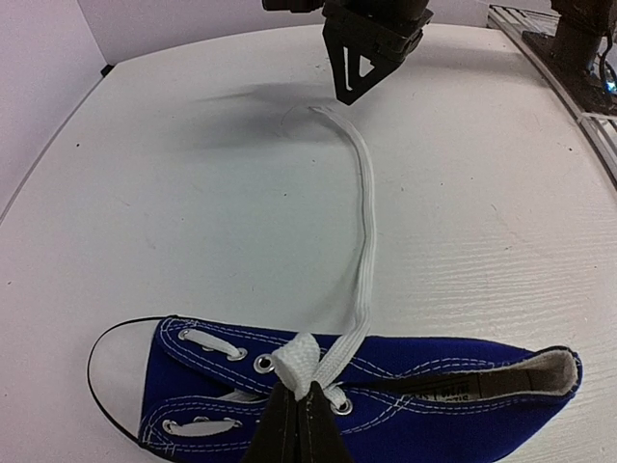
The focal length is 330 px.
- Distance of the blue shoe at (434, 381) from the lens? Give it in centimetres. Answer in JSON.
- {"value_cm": 11.9}
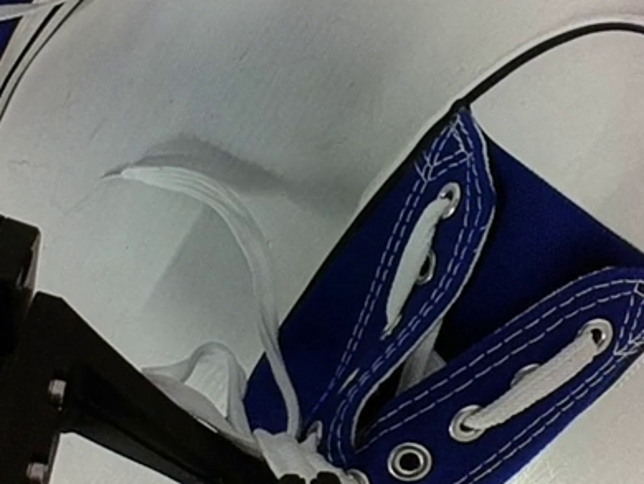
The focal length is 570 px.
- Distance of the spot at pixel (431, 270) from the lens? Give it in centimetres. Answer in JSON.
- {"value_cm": 13.7}
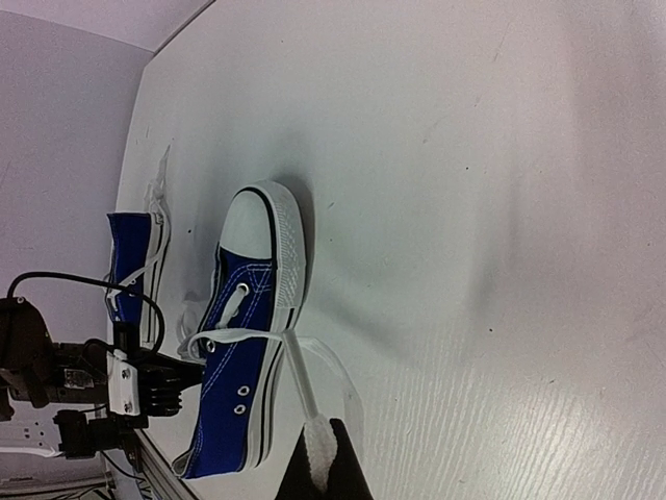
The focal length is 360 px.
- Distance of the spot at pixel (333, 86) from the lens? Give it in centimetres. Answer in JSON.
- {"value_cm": 25.5}
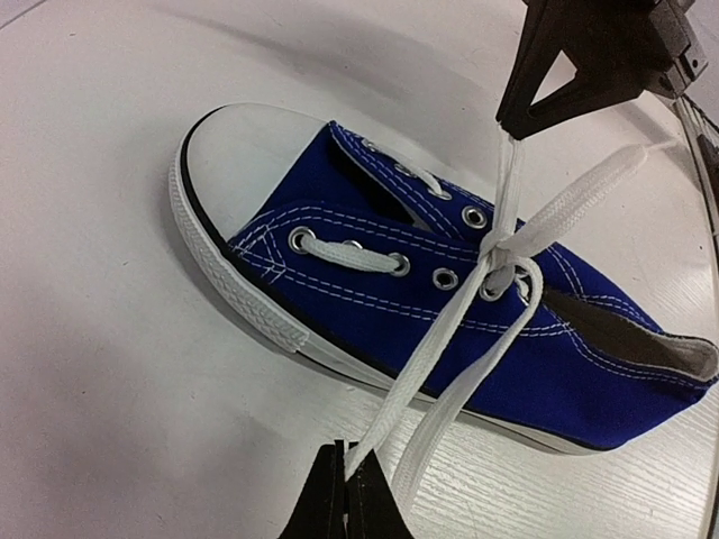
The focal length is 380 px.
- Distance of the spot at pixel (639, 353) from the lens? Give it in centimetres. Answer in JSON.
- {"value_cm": 12.4}
